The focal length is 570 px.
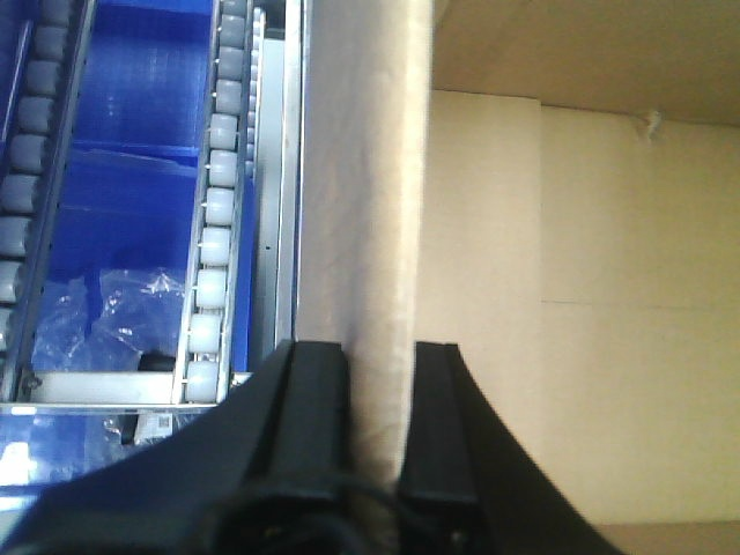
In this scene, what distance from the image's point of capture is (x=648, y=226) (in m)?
0.367

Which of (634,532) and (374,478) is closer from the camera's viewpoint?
(374,478)

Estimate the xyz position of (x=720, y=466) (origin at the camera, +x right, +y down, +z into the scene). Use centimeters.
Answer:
(22.3, 13.2, 35.2)

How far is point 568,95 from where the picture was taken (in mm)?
350

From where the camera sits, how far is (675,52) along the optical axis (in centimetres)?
30.3

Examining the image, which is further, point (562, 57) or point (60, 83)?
point (60, 83)

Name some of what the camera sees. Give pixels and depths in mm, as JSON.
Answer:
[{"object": "roller track", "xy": [215, 231], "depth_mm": 489}]

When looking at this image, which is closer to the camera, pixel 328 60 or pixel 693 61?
pixel 328 60

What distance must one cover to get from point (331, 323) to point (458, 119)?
249mm

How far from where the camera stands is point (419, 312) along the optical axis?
0.330m

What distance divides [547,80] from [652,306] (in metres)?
0.156

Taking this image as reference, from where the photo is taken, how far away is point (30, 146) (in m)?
0.483

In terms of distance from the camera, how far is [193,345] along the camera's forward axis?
18.02 inches

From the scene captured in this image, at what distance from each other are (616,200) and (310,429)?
33.5 centimetres

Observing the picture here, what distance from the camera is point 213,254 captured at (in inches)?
19.01

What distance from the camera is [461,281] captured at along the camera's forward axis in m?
0.334

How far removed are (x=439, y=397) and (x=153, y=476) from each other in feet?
0.152

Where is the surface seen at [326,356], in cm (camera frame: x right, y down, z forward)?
(-0.5, 2.0, 10.6)
